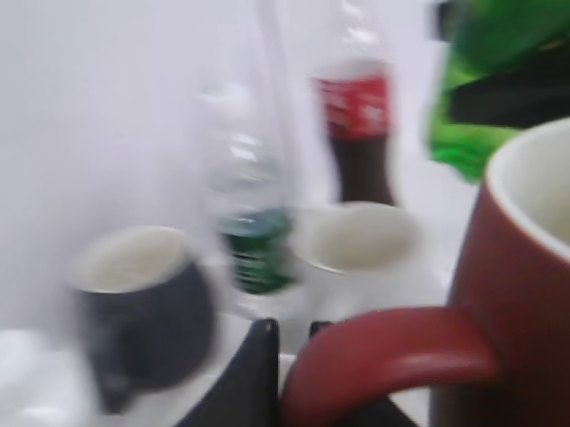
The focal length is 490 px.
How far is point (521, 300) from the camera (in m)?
0.067
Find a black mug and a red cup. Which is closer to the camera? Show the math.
Black mug: pixel (121, 275), depth ≈ 35.7 cm
Red cup: pixel (480, 368), depth ≈ 7.0 cm
Comparison: 7.0 < 35.7
Answer: red cup
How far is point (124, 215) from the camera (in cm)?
41.1
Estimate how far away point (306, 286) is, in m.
0.317
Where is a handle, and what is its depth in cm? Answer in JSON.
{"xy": [373, 368], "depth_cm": 6.9}
